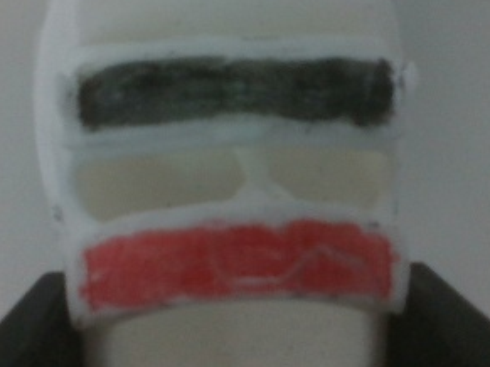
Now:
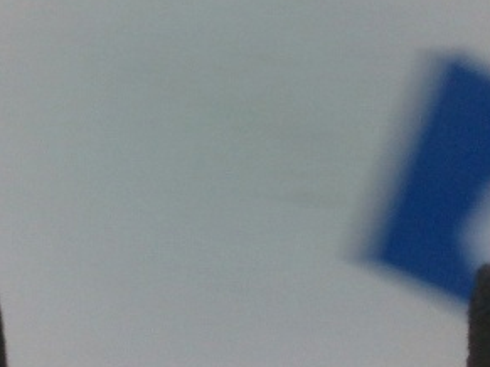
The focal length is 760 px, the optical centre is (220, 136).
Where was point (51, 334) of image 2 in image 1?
out of view
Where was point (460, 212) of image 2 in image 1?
out of view
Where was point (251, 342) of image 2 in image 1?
out of view
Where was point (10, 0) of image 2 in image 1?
out of view
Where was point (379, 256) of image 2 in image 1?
out of view
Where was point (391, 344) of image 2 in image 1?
out of view
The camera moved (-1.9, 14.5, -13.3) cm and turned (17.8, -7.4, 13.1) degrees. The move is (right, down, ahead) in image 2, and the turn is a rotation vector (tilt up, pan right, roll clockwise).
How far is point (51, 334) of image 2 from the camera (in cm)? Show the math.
Match in image 1: out of view, so can't triangulate
Depth by eye ≈ 30.2 cm
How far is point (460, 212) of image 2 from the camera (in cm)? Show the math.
Match in image 1: out of view, so can't triangulate
Depth by eye ≈ 31.0 cm
